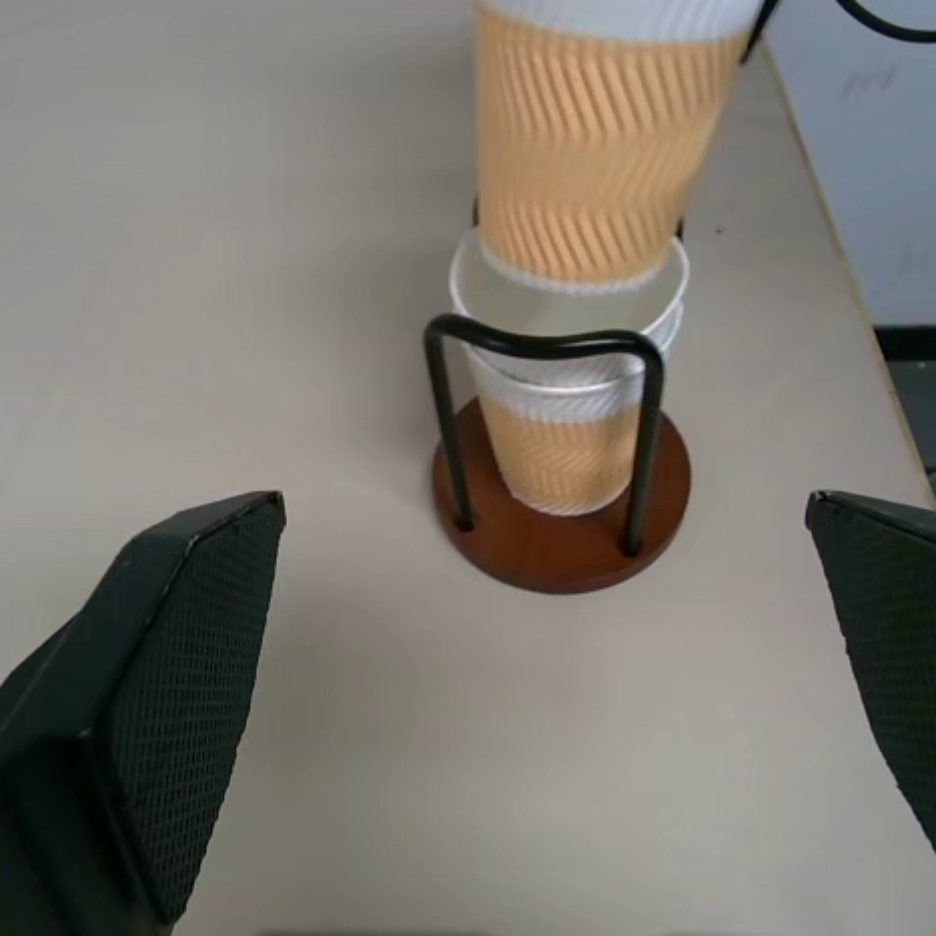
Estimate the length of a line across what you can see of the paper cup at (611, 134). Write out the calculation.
True span ~ 5.5 cm
Edge pixels: (478, 134), (710, 134)
Span in pixels = 710 - 478 = 232 px
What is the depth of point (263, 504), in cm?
9.9
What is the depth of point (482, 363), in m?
0.235
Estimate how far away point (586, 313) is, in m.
0.222
